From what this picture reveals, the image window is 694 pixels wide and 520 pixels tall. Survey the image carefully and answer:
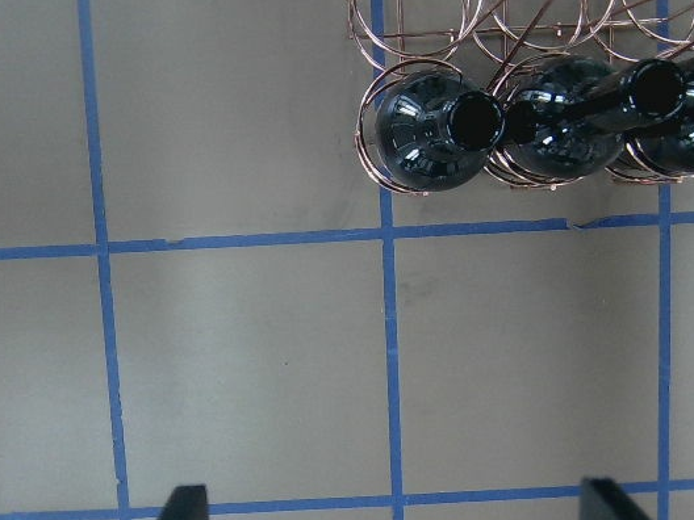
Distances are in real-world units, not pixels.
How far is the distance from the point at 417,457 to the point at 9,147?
1.449ft

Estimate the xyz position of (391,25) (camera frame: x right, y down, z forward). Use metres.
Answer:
(0.036, -0.194, 0.509)

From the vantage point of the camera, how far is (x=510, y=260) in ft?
1.73

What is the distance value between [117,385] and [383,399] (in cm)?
23.4

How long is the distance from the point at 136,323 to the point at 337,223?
0.20 m

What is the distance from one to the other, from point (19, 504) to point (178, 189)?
0.32 m

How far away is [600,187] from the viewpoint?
52.1cm

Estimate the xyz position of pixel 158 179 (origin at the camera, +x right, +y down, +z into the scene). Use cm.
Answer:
(-16.0, -6.9, 52.0)

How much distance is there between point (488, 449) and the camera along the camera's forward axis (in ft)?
1.77

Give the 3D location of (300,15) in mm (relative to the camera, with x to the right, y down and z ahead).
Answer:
(-39, -203, 509)

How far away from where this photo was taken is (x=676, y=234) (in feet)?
1.72

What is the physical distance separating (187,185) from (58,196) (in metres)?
0.11

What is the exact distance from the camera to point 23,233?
1.718 ft

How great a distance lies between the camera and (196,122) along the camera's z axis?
20.33 inches

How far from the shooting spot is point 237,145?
518mm

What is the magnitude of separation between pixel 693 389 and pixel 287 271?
1.219 feet

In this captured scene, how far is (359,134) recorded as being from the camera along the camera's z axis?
1.636ft

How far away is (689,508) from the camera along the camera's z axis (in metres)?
0.55
